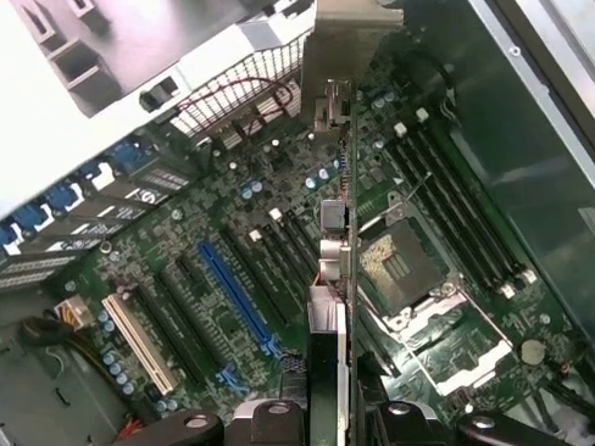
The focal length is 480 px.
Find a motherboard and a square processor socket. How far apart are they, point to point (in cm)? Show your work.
Motherboard: pixel (195, 294), depth ≈ 37.5 cm
Square processor socket: pixel (396, 263), depth ≈ 37.6 cm
Gap in the image plane ≈ 15.9 cm
Depth gap = 37.6 - 37.5 = 0.1 cm
Total distance = sqrt(gap in the image plane^2 + depth gap^2) = sqrt(15.9^2 + 0.1^2) = 15.9 cm
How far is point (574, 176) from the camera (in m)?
0.241
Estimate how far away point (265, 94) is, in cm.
34.5
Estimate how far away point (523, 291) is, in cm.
37.6
